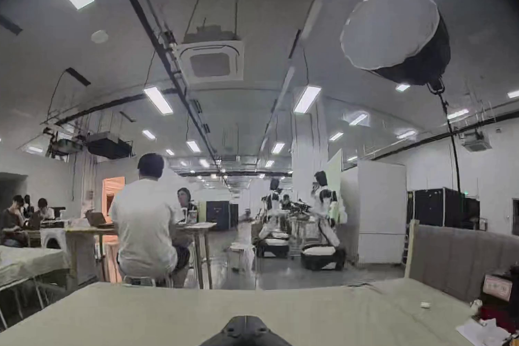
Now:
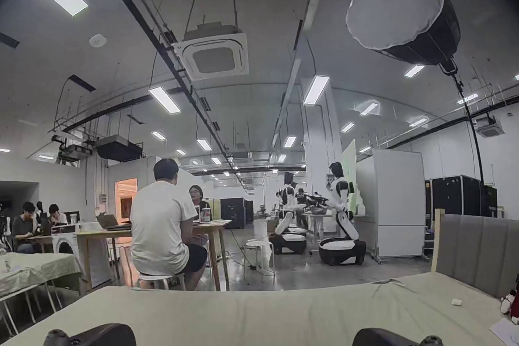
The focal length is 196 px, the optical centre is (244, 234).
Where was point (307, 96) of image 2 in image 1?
[297, 104]
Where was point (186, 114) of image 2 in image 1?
[178, 115]
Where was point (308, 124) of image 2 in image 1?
[297, 132]
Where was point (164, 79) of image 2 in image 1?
[159, 79]
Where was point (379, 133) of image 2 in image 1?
[367, 143]
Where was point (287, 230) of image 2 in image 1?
[270, 235]
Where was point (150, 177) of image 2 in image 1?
[135, 175]
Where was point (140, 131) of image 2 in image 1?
[131, 129]
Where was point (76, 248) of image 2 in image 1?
[64, 244]
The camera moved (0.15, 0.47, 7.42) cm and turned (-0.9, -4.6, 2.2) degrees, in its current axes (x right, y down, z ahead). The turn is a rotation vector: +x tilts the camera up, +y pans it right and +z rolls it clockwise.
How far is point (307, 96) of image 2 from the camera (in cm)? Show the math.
Same point in image 1: (297, 104)
Lens distortion: too large to triangulate
Depth by eye: about 347.7 cm
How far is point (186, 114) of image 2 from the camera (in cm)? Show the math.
Same point in image 1: (178, 115)
Lens distortion: too large to triangulate
Depth by eye: about 628.7 cm
